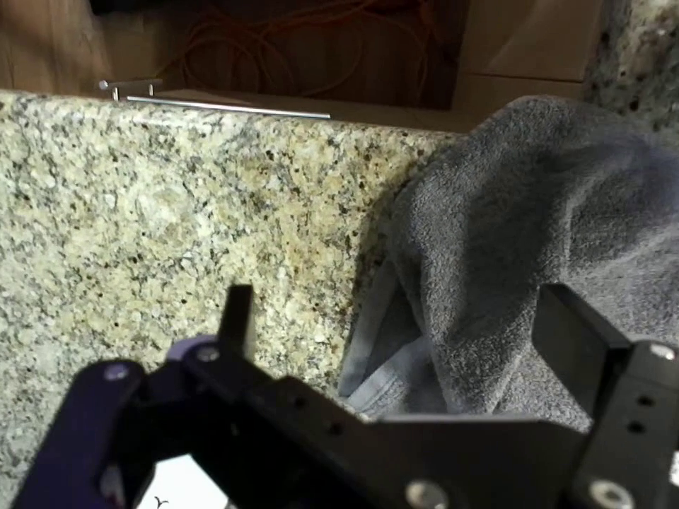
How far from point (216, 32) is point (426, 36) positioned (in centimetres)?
48.8

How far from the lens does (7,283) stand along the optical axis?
480mm

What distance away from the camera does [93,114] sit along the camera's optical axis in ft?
1.40

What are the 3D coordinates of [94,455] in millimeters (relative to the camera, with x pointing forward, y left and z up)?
(83, 40, -33)

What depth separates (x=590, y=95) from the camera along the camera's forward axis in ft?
1.41

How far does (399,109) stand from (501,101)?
1.433ft

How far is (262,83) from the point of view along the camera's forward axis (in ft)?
4.07

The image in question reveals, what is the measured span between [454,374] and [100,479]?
370mm

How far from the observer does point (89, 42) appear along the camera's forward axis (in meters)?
1.22

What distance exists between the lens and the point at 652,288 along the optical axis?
43.0 centimetres

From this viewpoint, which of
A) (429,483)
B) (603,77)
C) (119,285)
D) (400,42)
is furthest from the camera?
(400,42)

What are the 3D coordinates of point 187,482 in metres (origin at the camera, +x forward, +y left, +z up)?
(0.438, 0.131, -0.197)

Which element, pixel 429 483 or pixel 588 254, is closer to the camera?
pixel 429 483

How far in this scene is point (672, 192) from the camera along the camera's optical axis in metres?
0.38

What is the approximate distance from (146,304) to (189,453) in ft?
1.31

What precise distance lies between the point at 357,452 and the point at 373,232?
0.38m

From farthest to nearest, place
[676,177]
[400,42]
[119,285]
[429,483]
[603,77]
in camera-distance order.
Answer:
[400,42], [119,285], [603,77], [676,177], [429,483]

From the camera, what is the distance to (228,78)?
123.9 centimetres

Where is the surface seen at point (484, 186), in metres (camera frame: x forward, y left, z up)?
(0.415, -0.112, 0.053)

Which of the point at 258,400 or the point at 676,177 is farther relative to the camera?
the point at 676,177

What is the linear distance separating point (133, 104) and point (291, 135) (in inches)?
5.56

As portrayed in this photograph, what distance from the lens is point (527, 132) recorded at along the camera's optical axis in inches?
15.86
